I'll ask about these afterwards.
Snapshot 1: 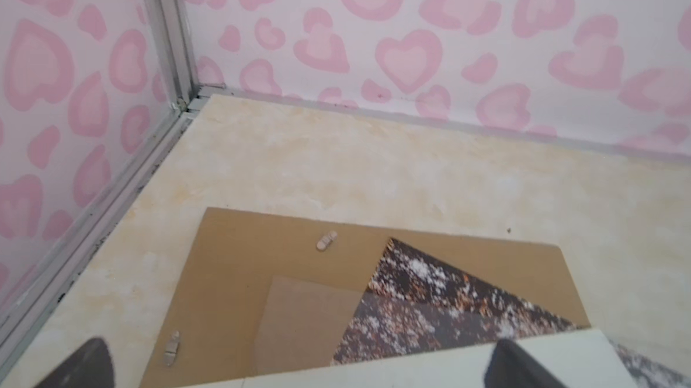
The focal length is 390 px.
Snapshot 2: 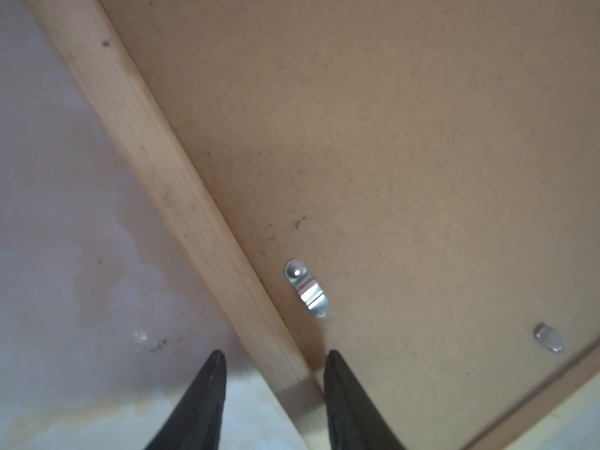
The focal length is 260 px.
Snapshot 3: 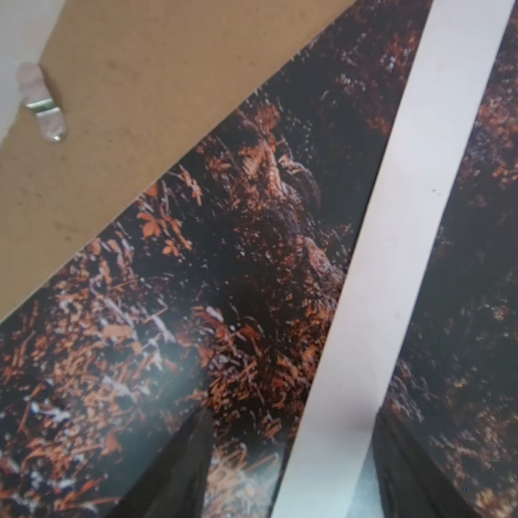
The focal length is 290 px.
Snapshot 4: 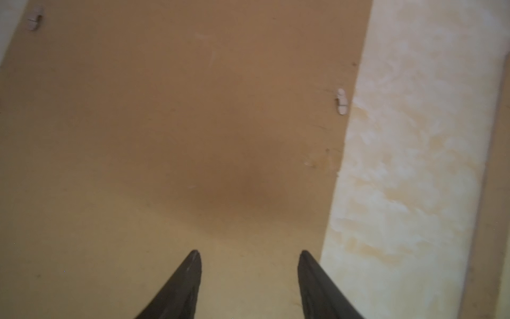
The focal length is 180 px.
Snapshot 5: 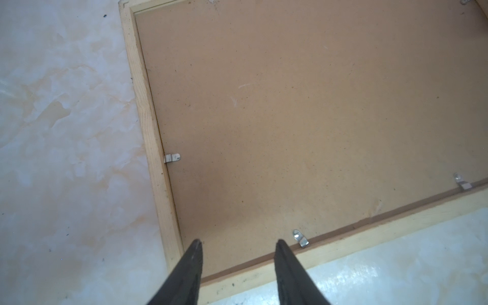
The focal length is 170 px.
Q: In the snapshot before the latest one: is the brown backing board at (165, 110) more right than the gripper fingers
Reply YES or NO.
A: NO
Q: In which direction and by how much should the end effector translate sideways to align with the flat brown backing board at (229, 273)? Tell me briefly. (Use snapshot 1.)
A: 50 mm left.
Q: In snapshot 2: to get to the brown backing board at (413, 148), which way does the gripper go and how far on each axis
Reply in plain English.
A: 56 mm right, 65 mm up and 41 mm forward from the fingertips.
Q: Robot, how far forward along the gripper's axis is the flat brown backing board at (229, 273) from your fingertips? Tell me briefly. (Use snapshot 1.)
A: About 178 mm.
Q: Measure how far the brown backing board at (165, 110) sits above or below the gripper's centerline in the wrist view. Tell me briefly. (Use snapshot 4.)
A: Move 53 mm up.
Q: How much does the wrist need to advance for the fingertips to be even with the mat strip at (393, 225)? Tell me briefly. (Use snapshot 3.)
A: Around 31 mm to go.
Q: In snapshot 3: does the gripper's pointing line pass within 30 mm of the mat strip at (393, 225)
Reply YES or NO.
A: NO
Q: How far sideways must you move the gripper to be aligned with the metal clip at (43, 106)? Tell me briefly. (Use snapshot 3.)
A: Approximately 76 mm left.
